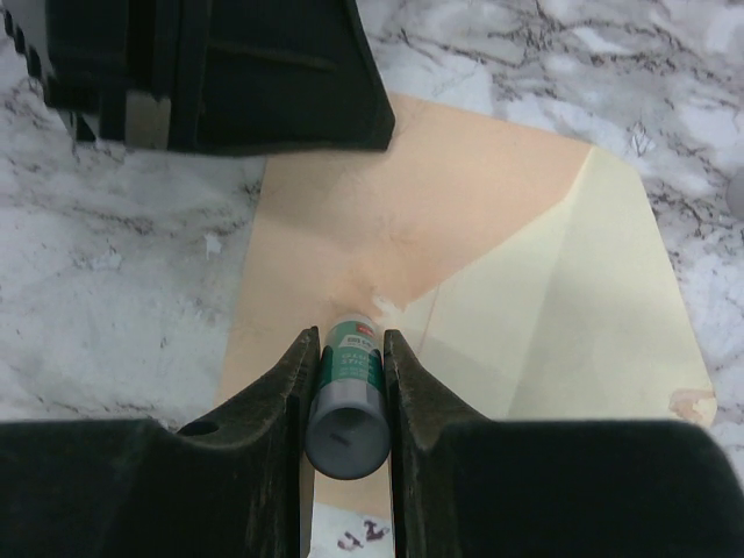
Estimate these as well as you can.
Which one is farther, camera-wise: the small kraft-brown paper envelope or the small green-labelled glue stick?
the small kraft-brown paper envelope
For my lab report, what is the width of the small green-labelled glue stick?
1.7 cm
